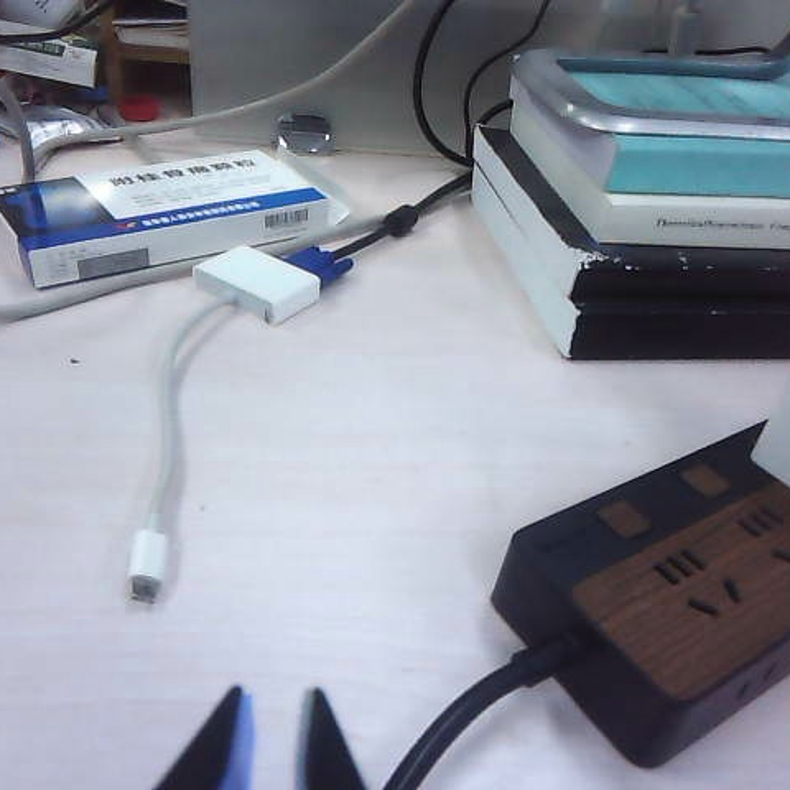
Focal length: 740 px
How far forward along the approach axis does the blue-white box at pixel <163, 204> sit relative to the gripper's fingertips in inches? A rough figure will do. Leave out the unit.
Answer: 15
Project the fingertip-to-blue plug at pixel <323, 265> vector onto the approach axis: how long is it in inches? A rough figure will do. Leave out the unit.
Answer: 14
For alignment with the strip at pixel <665, 618>, what lateral step should the arm take in inches? A rough figure will do. Leave out the unit. Positive means right.
Answer: 4
Is the blue-white box at pixel <163, 204> on the left or right of the gripper as seen in the photo?
Answer: left
How far forward must the end effector still travel before its fingertips draw level with the strip at pixel <665, 618> in inches? A rough figure will do. Leave out the unit.
Answer: 4
